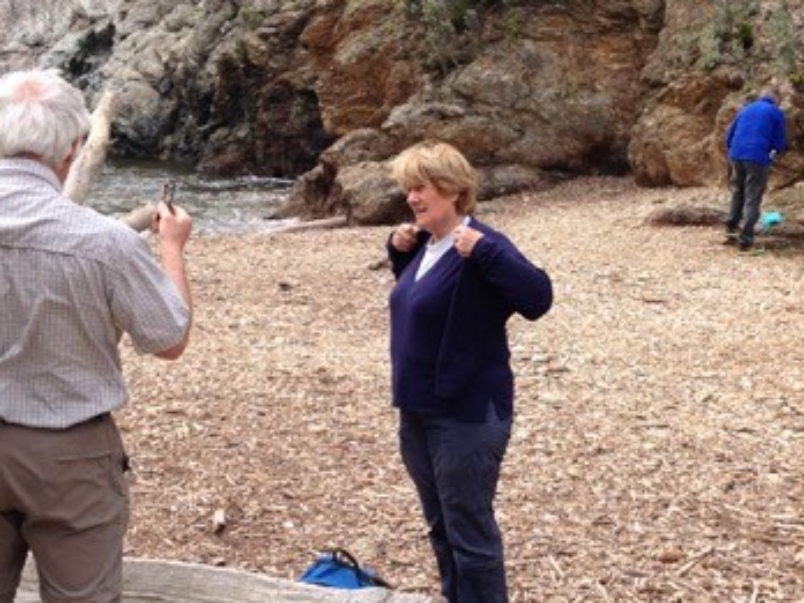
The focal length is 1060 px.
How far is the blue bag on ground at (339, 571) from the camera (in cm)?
397.7
